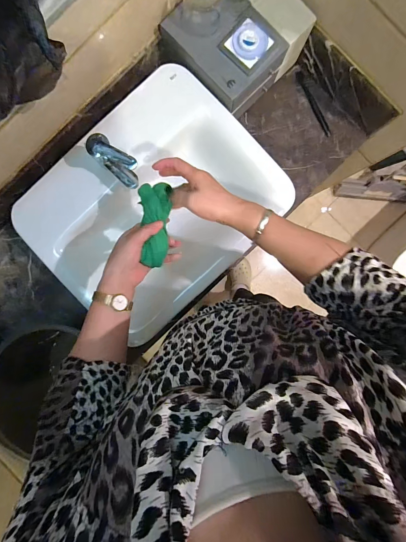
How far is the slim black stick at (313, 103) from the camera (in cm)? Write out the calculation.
Edges: (296, 70), (330, 136)
Physical span: about 19.4 cm
Span in the image = sqrt((330 - 296)^2 + (136 - 70)^2) = 74 px
Focal length: about 280 px
Distance = focal length * physical span / span in the image = 280 * 19.4 / 74 = 73.4 cm
